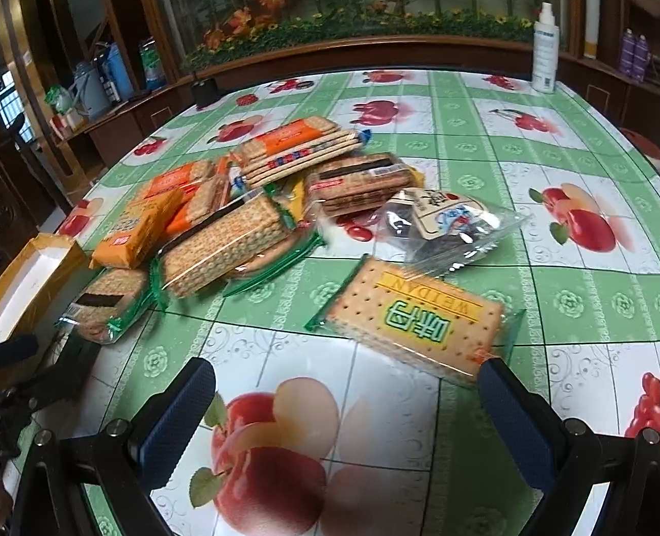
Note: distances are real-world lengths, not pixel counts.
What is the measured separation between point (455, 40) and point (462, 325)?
1.194m

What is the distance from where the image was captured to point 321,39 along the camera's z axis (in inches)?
39.66

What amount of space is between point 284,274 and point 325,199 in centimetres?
5.8

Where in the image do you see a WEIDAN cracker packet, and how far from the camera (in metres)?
(415, 325), 0.145 metres

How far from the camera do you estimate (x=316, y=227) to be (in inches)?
8.29

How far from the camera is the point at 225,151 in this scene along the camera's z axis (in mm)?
367

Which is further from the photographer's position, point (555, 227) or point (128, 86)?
point (128, 86)

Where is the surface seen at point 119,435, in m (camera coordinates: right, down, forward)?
(-0.055, 0.043, 0.059)

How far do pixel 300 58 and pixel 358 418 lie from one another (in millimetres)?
1275

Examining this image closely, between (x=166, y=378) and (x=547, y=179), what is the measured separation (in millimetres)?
341

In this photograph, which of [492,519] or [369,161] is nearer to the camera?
[492,519]

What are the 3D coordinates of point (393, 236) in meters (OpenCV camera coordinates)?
(0.043, -0.021, 0.212)

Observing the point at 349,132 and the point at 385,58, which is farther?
the point at 385,58

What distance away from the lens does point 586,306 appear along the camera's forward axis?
0.145 meters

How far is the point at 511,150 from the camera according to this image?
26.7 cm

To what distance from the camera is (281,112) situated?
1.401ft

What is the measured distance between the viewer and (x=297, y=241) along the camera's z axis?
0.666 feet

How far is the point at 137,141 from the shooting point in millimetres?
1244

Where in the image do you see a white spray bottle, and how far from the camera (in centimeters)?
(546,48), 32.8 centimeters
